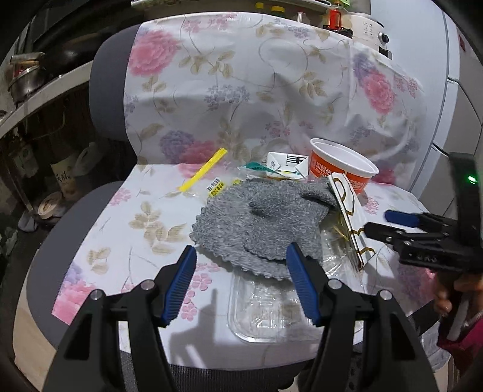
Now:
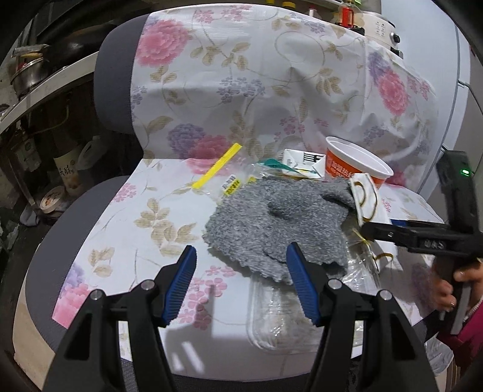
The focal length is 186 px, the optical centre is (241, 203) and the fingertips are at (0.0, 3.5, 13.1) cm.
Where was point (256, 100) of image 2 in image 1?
[241, 106]
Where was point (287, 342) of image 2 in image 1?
[268, 333]
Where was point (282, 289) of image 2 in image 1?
[263, 283]
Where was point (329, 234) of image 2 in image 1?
[305, 230]
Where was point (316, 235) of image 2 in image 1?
[293, 231]
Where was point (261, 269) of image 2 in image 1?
[241, 263]
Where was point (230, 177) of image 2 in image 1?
[214, 180]
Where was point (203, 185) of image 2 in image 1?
[190, 188]
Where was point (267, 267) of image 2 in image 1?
[248, 261]
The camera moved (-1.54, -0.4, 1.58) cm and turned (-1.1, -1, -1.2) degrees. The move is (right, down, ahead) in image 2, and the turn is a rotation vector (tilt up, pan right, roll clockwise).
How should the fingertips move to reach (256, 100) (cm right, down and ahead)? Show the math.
In image 1: (241, 106)
Lens distortion: too large to triangulate
Depth: about 27.1 cm
Right of the camera: about 2.5 cm
Down from the camera: about -16.9 cm
Offset = (right, down, depth) - fingertips = (2.5, -16.9, 27.1) - (0.0, 3.5, 13.1) = (2.5, -20.4, 14.0) cm
If I closed now, would that point be between the fingertips? no
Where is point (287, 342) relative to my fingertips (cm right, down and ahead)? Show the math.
In image 1: (268, 333)
Lens distortion: too large to triangulate
Depth: about 12.5 cm
Right of the camera: about 4.1 cm
Down from the camera: about 12.1 cm
Offset = (right, down, depth) - fingertips = (4.1, 12.1, 12.5) - (0.0, 3.5, 13.1) = (4.1, 8.6, -0.6) cm
If I closed now, would that point be between the fingertips? no
